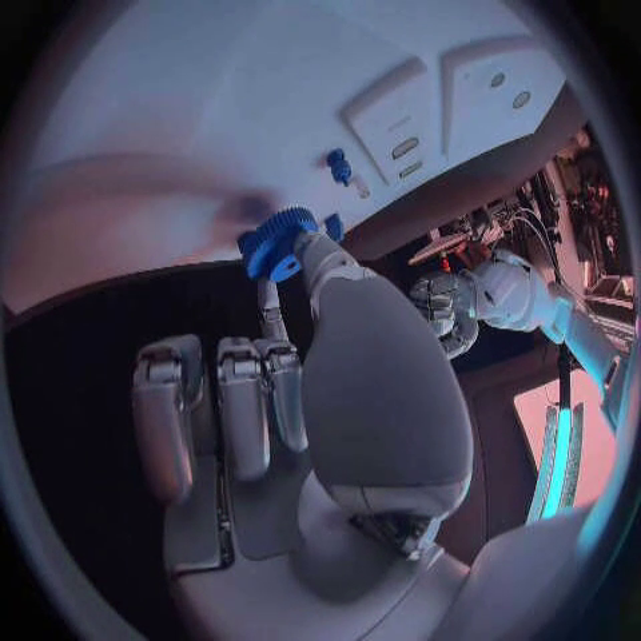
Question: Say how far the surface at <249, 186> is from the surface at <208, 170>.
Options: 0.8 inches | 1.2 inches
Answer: 1.2 inches

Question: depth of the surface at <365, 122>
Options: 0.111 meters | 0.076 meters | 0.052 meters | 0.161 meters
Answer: 0.076 meters

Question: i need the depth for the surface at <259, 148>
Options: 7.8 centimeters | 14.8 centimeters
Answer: 7.8 centimeters

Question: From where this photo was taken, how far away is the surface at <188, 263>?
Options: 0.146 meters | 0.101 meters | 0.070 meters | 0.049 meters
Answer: 0.146 meters

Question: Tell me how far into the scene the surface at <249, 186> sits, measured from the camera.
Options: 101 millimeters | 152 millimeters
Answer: 101 millimeters

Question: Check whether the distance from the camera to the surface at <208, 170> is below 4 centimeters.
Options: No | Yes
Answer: No

